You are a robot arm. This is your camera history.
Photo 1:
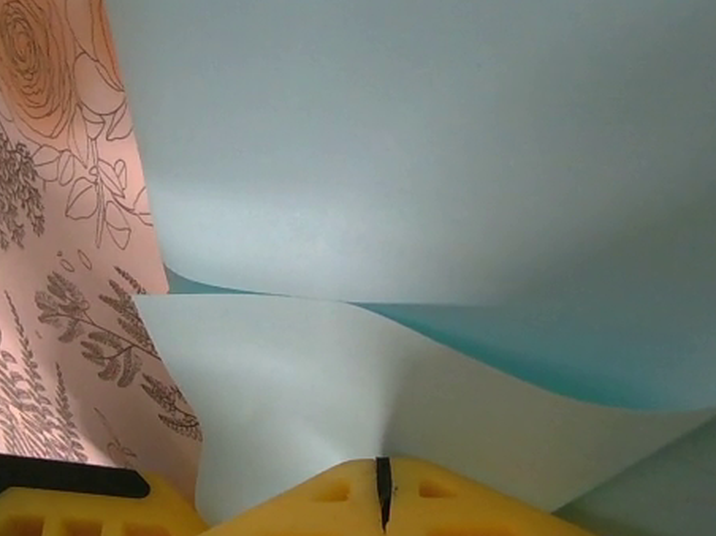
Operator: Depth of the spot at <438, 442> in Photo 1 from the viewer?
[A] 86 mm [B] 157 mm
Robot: [A] 86 mm
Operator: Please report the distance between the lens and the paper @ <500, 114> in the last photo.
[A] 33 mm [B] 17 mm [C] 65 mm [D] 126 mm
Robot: [C] 65 mm
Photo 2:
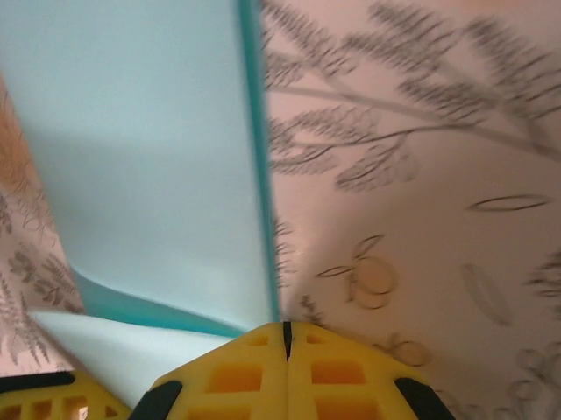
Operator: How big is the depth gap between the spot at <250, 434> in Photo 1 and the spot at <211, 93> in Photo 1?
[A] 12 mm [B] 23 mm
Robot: [B] 23 mm
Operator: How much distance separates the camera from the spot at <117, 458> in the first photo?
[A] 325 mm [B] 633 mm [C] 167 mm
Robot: [C] 167 mm
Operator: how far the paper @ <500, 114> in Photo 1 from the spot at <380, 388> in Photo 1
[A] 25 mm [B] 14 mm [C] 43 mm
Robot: [C] 43 mm
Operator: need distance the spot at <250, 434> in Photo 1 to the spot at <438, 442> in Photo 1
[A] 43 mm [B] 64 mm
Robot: [A] 43 mm
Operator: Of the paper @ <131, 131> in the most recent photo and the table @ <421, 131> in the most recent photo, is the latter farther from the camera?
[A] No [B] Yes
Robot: [A] No
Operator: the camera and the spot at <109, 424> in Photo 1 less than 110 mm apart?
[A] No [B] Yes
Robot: [A] No
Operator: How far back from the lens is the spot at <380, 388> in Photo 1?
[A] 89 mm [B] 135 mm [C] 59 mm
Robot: [A] 89 mm
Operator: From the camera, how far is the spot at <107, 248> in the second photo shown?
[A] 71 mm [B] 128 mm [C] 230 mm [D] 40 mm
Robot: [B] 128 mm
